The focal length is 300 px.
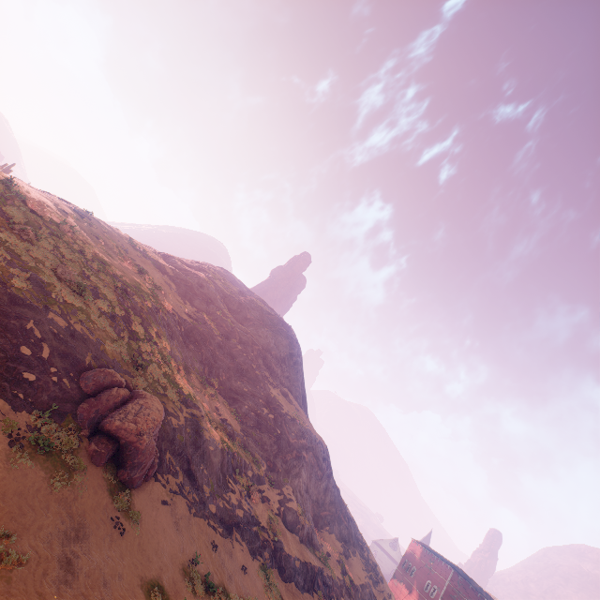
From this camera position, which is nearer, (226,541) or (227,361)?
(226,541)

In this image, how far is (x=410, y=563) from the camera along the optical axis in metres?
56.6

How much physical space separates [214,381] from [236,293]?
2658cm

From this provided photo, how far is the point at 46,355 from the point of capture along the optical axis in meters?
13.1

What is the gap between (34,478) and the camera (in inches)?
392

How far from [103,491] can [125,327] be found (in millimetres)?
10862

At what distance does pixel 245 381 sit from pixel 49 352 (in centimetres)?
2376

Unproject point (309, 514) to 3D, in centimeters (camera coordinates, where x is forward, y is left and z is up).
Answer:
(3069, -101, -2191)

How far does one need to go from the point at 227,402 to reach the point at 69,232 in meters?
19.9

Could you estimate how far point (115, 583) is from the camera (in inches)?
372

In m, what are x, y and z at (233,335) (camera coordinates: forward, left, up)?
(40.91, 9.01, -4.79)

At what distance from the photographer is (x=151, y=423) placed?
577 inches

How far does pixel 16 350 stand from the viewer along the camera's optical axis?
1210cm

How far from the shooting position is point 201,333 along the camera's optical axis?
112ft

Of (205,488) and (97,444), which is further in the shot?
(205,488)

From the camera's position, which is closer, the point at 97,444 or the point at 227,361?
the point at 97,444

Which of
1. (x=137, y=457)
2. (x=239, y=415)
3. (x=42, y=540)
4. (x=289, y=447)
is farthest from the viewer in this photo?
(x=289, y=447)

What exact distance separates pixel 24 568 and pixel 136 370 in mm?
11563

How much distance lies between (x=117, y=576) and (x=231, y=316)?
3602 cm

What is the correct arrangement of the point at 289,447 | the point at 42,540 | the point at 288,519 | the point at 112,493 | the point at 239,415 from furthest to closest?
the point at 289,447, the point at 239,415, the point at 288,519, the point at 112,493, the point at 42,540

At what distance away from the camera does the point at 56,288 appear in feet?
51.3

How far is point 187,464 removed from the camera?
17891 millimetres

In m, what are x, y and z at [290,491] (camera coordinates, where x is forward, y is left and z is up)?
(28.08, 0.92, -17.94)
